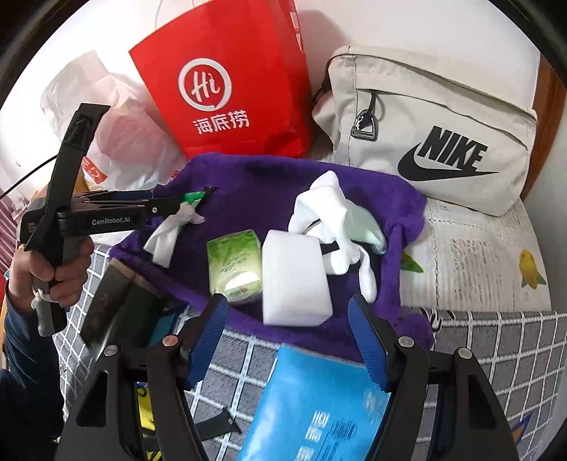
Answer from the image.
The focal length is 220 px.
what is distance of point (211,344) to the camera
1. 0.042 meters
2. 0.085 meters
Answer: 2.
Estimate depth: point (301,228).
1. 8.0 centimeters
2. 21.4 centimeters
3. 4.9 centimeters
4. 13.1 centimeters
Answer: 2.
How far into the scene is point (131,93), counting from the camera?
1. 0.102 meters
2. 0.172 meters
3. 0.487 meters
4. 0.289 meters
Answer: 4.
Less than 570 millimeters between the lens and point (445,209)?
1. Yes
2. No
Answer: 1.
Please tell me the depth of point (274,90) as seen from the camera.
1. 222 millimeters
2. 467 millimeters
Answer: 1.
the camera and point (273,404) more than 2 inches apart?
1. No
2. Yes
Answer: 2.
